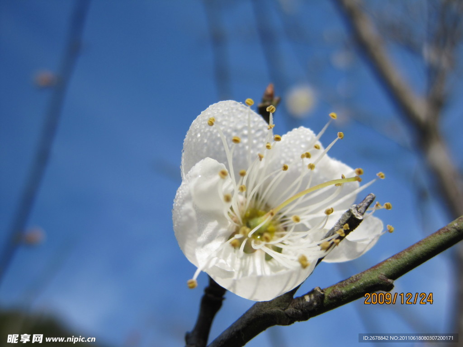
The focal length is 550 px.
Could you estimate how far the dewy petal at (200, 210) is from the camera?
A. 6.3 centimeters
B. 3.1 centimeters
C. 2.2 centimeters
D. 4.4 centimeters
A. 6.3 centimeters
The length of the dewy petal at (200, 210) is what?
1.2 centimeters
